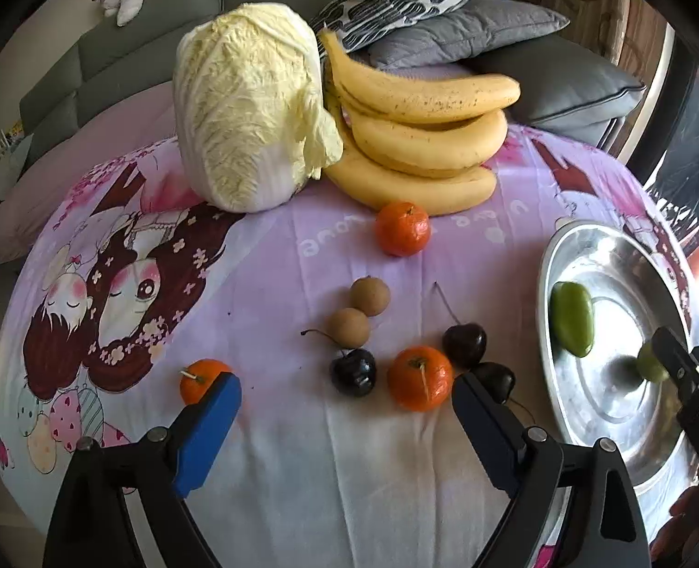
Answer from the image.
i need the depth for pixel (x=307, y=126)
I need it in cm.
Answer:
Measured from the camera, pixel (x=307, y=126) is 14.7 cm away.
Is pixel (x=310, y=155) nearer the camera than pixel (x=427, y=181), or is it the reverse?
Answer:
Of the two, pixel (x=310, y=155) and pixel (x=427, y=181), the one nearest the camera is pixel (x=310, y=155).
In three-dimensional space, how far apart are pixel (x=427, y=181) and pixel (x=307, y=126) in cm?
Answer:
The 3D distance between pixel (x=427, y=181) and pixel (x=307, y=126) comes to 10.9 cm.
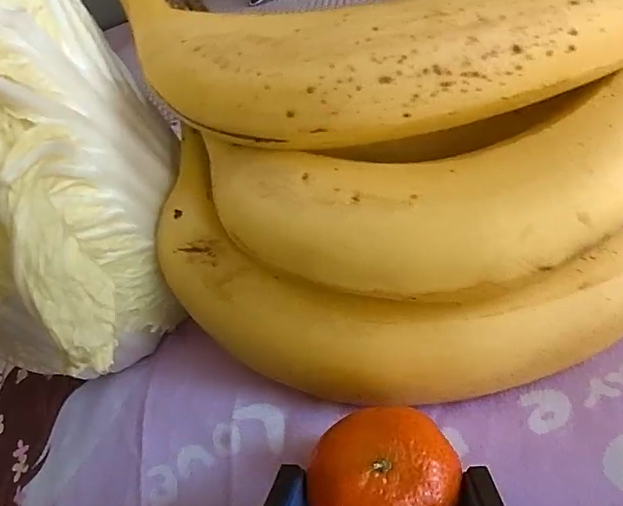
i need the depth for pixel (x=456, y=264)
I need it in cm.
Answer:
Measured from the camera, pixel (x=456, y=264) is 11.1 cm away.
Is pixel (x=284, y=23) nearer the camera than pixel (x=119, y=340), or is it the reverse?
Answer:
Of the two, pixel (x=284, y=23) and pixel (x=119, y=340), the one nearest the camera is pixel (x=284, y=23).
In three-dimensional space, how far apart are pixel (x=55, y=299) and pixel (x=315, y=169) in cm?
Answer:
The 3D distance between pixel (x=55, y=299) and pixel (x=315, y=169) comes to 7.0 cm.
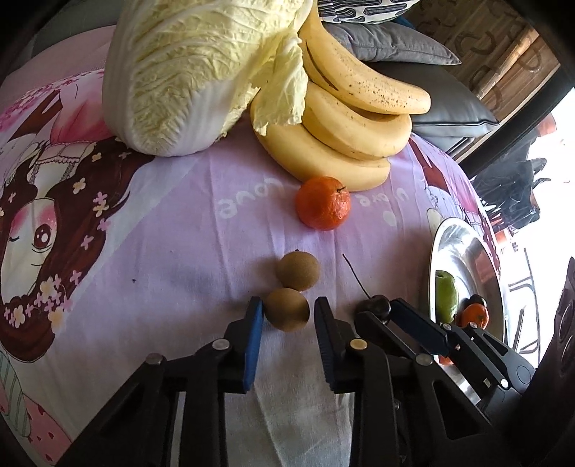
i need the depth for pixel (x=243, y=423)
I need it in cm.
Answer:
Measured from the camera, pixel (x=243, y=423) is 9.6 cm away.
Is pixel (x=101, y=212) nearer the camera than pixel (x=444, y=110), or is it the reverse?
Answer:
Of the two, pixel (x=101, y=212) and pixel (x=444, y=110), the one nearest the camera is pixel (x=101, y=212).
In three-dimensional space, how far apart are pixel (x=435, y=223) and pixel (x=243, y=423) in cm?
Answer:
The 3D distance between pixel (x=435, y=223) and pixel (x=243, y=423) comes to 28.5 cm.
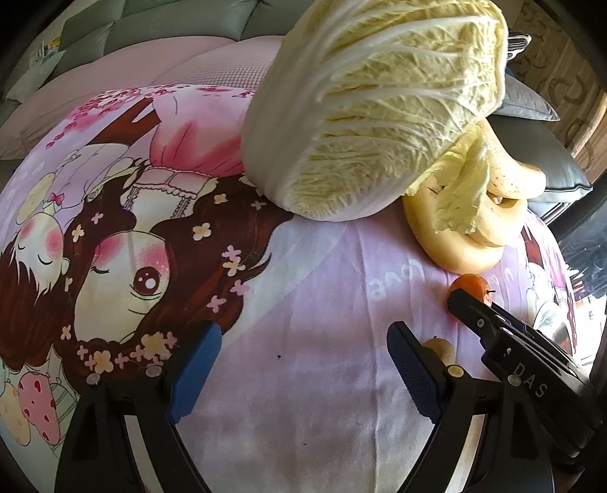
i need the depth for pixel (x=380, y=400)
I need it in cm.
Answer:
Measured from the camera, pixel (x=380, y=400) is 11.9 cm away.
Is pixel (x=311, y=116) nearer the camera than pixel (x=404, y=403), or is it the reverse?
Answer:
Of the two, pixel (x=311, y=116) and pixel (x=404, y=403), the one nearest the camera is pixel (x=311, y=116).
In three-dimensional space, how far apart are pixel (x=295, y=186) and pixel (x=404, y=403) in cm?
Answer:
The 3D distance between pixel (x=295, y=186) and pixel (x=404, y=403) comes to 15.0 cm.
